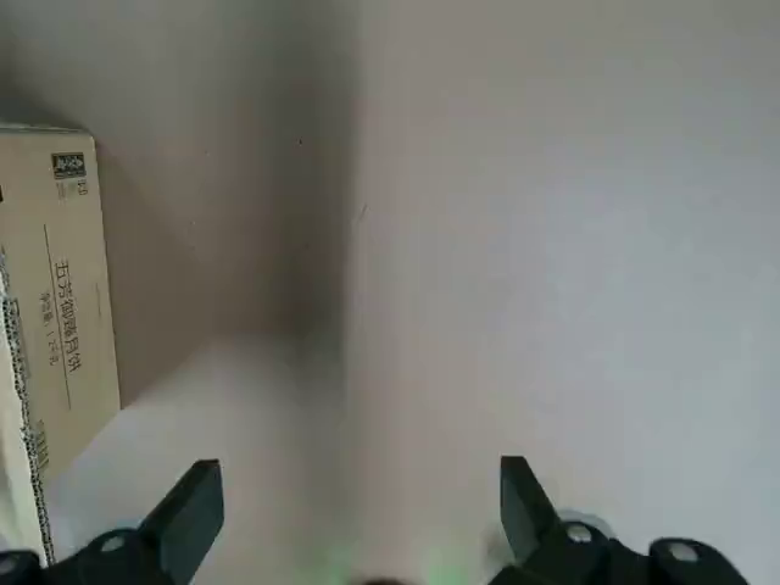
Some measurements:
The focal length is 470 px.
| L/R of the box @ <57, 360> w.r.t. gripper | left |
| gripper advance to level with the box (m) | 0.301 |
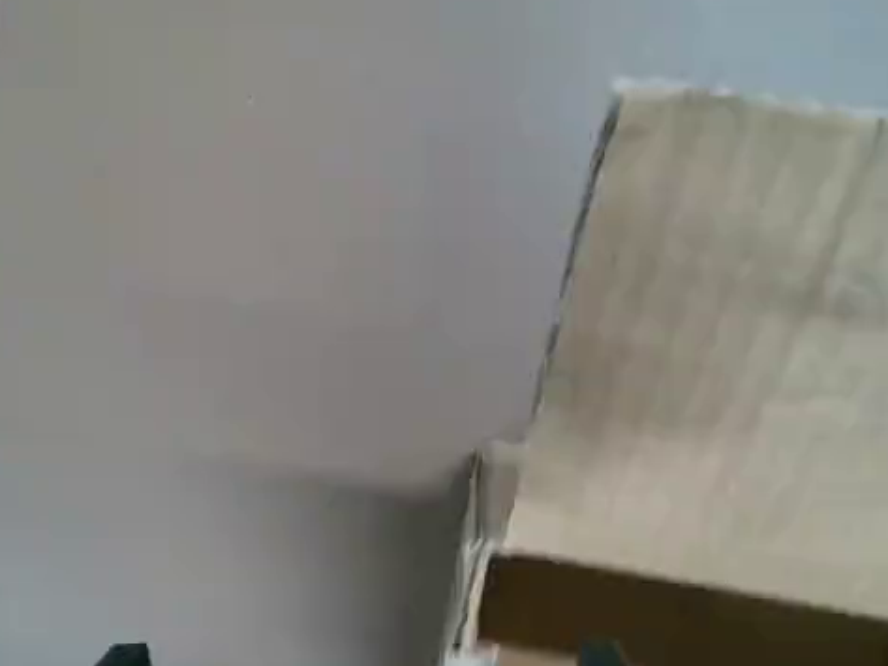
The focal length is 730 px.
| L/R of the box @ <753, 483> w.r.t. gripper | right |
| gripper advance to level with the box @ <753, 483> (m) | 0.011 |
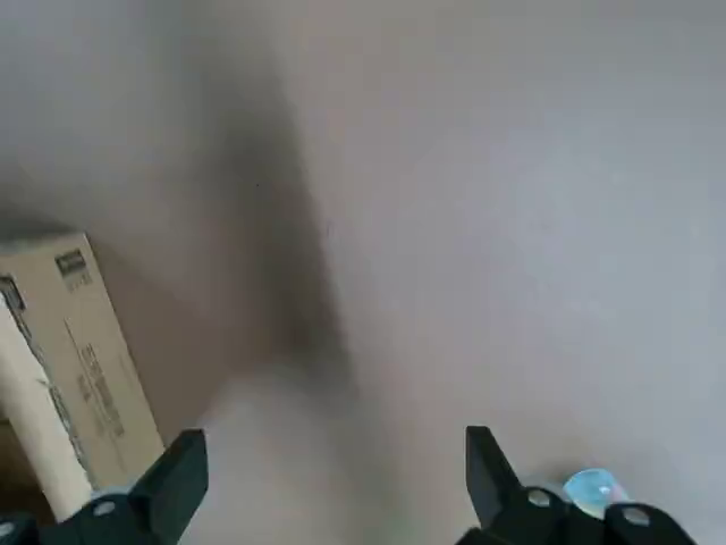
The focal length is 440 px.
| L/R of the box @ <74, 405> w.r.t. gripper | left |
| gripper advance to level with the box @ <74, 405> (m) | 0.281 |
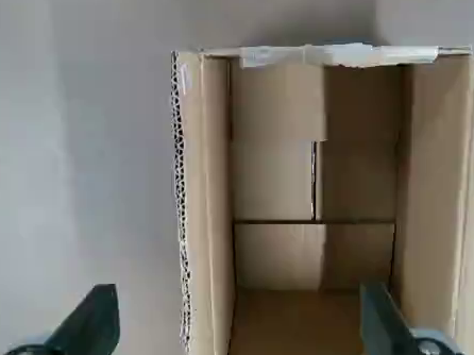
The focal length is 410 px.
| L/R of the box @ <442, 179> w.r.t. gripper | right |
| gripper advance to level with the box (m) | 0.225 |
